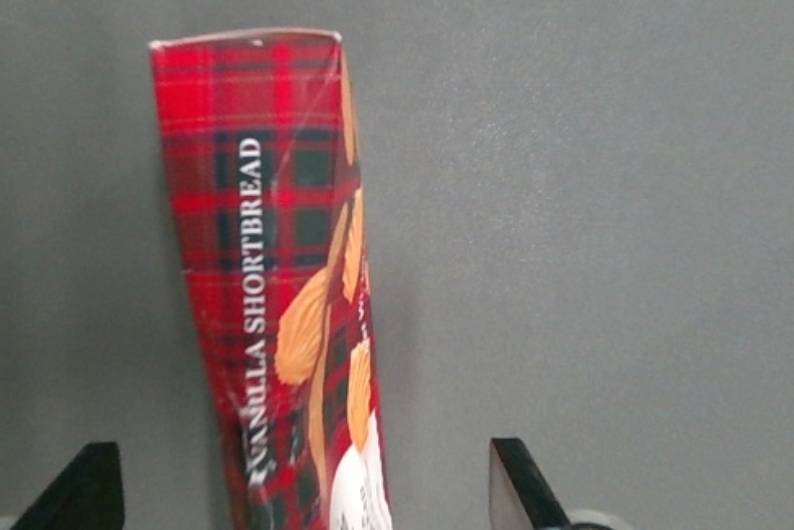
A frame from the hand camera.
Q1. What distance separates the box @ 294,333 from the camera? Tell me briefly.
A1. 13.3 centimetres.

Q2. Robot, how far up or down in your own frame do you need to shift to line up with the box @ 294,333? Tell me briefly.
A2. Approximately 3.8 centimetres up.

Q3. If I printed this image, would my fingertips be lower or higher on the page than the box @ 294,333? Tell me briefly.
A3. The fingertips are lower in the image.

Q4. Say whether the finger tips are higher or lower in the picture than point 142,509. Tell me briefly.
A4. The finger tips are higher in the picture.

